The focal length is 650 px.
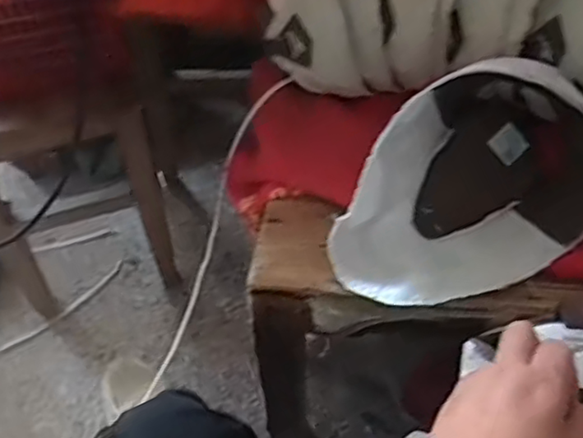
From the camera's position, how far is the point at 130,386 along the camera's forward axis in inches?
37.75

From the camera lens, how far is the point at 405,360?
73.3 cm

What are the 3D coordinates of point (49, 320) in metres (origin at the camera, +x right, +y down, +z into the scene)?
(-0.364, 0.154, 0.979)

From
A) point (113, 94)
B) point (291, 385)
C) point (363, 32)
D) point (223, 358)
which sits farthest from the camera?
point (223, 358)

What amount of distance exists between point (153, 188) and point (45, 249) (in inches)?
13.77

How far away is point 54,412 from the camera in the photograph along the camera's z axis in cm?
92.2

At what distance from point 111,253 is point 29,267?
0.16 meters

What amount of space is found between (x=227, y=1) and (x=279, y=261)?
24.6cm

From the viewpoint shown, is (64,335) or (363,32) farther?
(64,335)

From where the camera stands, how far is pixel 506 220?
1.735ft

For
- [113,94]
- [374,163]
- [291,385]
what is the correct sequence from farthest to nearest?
[291,385]
[113,94]
[374,163]

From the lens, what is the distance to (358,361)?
0.76 meters

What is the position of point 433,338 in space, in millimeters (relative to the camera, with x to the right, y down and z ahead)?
(156, 131, 702)

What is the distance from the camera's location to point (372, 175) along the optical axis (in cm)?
47.9

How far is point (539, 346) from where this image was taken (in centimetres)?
41.2

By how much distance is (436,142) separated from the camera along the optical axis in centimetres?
50.3

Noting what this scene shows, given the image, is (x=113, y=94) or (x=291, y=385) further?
(x=291, y=385)

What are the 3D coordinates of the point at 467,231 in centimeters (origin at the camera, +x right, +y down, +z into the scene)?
(14.4, 1.1, 52.7)

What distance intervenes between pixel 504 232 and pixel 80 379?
68.3 cm

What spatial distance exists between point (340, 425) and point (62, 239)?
1.792 feet

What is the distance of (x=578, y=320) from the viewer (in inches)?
18.13

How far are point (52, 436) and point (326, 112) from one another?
0.62 meters

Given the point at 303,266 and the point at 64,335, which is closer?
the point at 303,266
